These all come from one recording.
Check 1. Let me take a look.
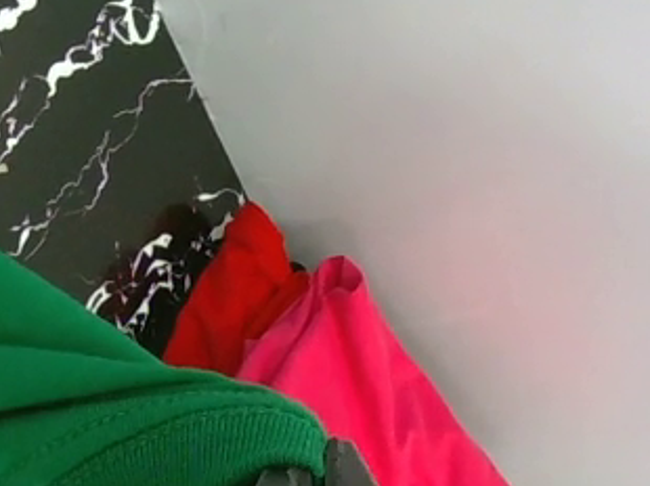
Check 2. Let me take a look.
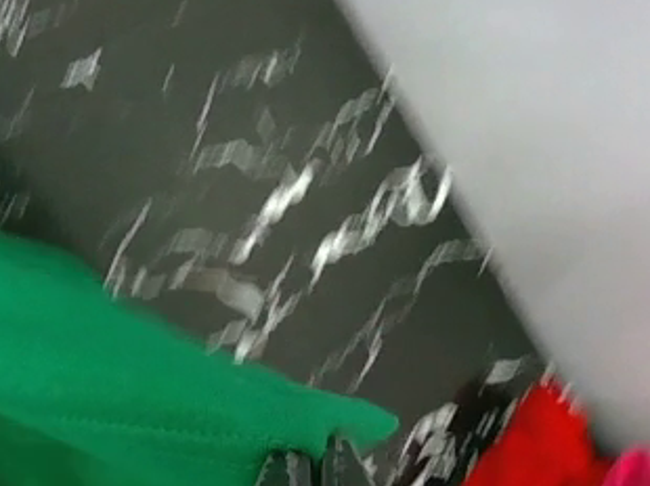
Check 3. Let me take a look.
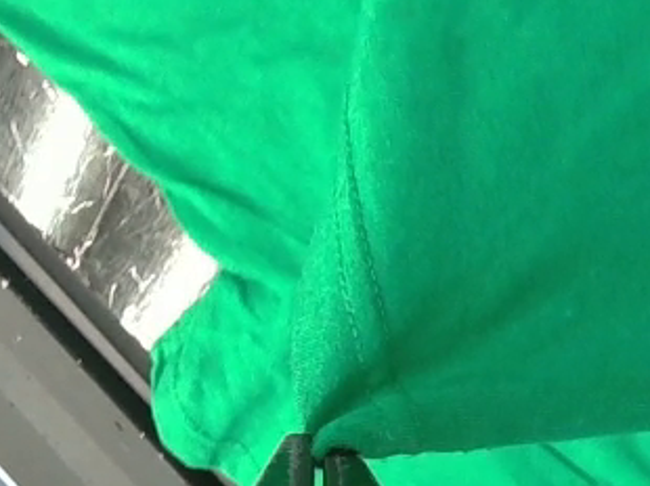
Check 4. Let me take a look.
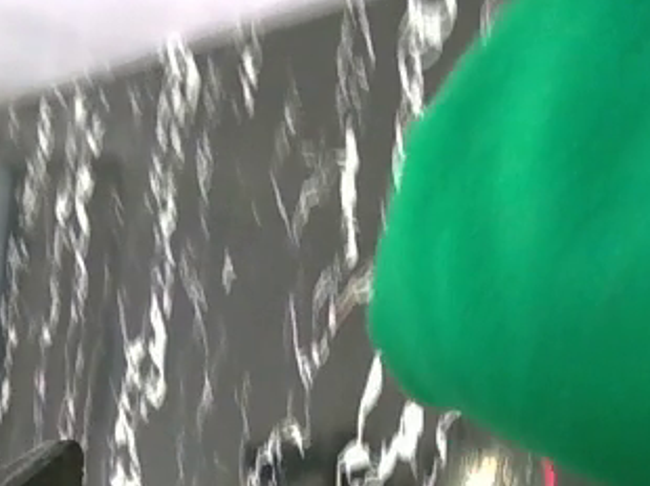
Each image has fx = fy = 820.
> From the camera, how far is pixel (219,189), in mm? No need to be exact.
About 459 millimetres.
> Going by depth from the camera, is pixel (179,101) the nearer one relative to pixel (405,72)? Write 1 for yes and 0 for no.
0
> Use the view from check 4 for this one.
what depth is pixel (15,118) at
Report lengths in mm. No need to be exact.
About 766 millimetres.
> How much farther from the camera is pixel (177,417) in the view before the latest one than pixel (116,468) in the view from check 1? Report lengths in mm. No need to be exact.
172 millimetres.
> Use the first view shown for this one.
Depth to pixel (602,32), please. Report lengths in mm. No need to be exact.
About 355 millimetres.
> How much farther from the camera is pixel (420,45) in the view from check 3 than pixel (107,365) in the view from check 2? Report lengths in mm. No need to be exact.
39 millimetres.
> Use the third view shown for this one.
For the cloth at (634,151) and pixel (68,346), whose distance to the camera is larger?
Pixel (68,346).
